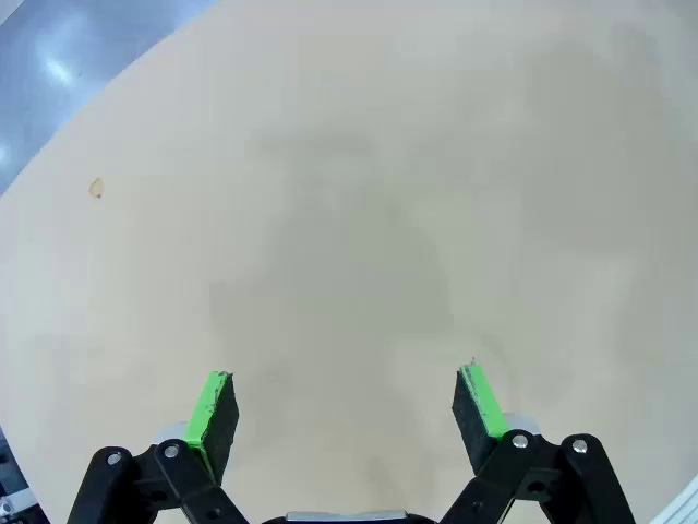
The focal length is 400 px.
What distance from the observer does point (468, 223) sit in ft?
0.848

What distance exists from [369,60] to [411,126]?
6.8 centimetres

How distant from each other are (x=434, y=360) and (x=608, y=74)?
0.283 m

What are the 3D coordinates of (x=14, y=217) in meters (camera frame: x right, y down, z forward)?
(-0.348, -0.052, 0.305)

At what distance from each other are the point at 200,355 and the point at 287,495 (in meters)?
0.118

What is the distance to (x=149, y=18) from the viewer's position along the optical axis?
1.328 m

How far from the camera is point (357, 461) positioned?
0.246m

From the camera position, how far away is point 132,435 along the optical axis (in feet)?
0.866

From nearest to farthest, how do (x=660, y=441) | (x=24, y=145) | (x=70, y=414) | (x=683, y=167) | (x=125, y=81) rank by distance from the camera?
(x=660, y=441) < (x=683, y=167) < (x=70, y=414) < (x=125, y=81) < (x=24, y=145)

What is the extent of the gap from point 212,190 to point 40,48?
222.4 centimetres

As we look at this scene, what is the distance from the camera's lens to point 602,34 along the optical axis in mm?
266

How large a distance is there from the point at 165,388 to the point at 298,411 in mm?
104

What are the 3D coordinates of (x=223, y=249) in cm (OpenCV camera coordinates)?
(-9.0, -1.3, 27.4)

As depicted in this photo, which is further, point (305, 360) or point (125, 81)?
point (125, 81)

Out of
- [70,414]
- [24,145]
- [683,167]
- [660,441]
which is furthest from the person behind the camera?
[24,145]

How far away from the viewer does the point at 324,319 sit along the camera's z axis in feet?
0.854

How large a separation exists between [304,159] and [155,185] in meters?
0.124

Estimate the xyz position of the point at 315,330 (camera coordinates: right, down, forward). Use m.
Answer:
(-0.022, 0.041, 0.260)

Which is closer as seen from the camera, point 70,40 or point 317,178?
point 317,178

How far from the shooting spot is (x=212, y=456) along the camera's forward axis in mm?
111

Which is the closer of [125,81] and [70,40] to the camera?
[125,81]

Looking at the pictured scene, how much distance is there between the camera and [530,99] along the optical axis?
26.5cm

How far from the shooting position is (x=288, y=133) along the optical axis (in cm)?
28.0
